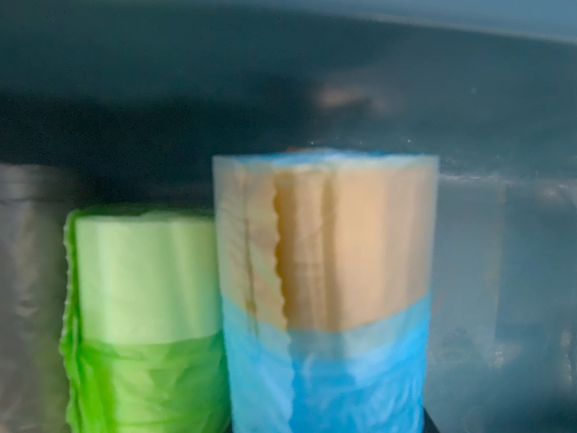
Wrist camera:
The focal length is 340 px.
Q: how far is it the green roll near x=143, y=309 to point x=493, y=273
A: 12.8 centimeters
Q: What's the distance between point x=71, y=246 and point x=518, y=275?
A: 15.5 centimeters
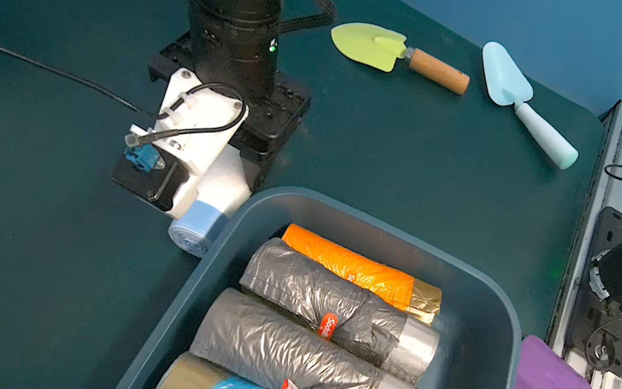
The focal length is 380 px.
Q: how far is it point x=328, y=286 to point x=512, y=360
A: 15.6 centimeters
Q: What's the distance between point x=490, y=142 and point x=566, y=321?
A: 23.3 centimeters
